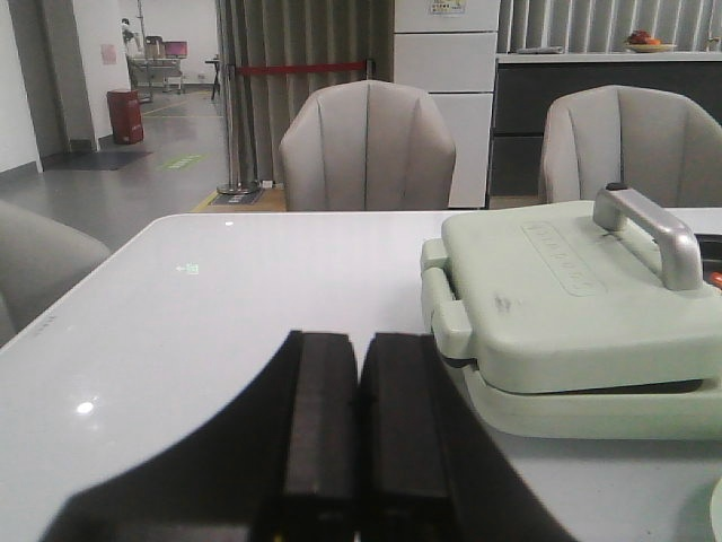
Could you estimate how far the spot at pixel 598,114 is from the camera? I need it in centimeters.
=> I'd estimate 135 cm.
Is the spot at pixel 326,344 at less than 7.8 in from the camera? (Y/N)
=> Y
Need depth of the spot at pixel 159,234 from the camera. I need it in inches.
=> About 33 in.
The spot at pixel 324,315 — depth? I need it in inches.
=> Somewhere near 23 in.
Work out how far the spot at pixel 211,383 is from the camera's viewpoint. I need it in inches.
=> 19 in.
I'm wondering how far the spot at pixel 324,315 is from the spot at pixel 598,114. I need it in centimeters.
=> roughly 106 cm
